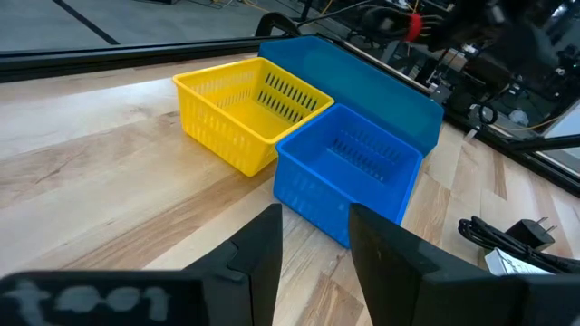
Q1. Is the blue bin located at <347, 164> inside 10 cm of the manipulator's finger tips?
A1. no

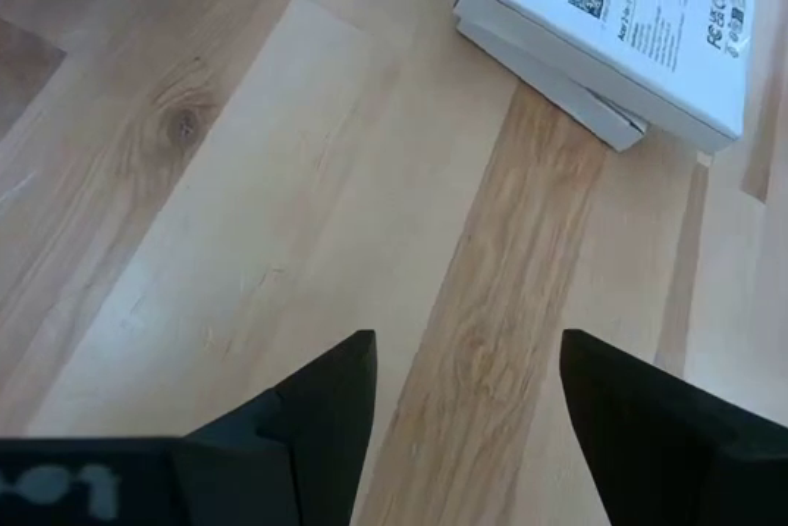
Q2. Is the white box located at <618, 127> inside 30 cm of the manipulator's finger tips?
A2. yes

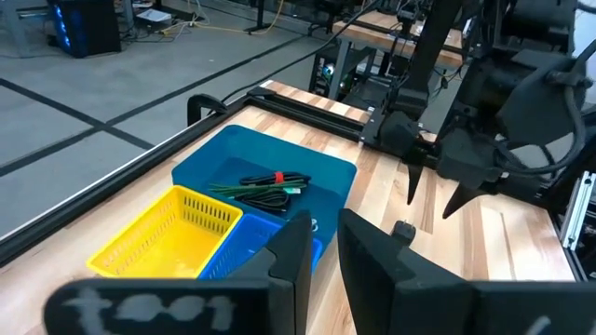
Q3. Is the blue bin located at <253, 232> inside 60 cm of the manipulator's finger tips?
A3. yes

